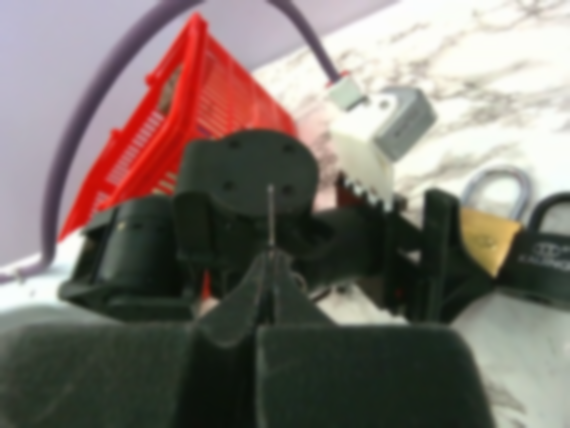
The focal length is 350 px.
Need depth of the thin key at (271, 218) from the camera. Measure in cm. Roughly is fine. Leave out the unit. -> 15
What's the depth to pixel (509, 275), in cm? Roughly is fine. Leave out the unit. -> 26
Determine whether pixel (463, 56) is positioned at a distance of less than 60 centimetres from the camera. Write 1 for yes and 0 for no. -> 1
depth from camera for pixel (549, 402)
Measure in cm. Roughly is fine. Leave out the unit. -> 23
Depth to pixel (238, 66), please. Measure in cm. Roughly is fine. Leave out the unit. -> 55
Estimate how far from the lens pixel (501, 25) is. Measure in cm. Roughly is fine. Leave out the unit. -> 39
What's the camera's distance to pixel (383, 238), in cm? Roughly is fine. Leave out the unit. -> 23
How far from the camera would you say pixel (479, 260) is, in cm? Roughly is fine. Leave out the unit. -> 29
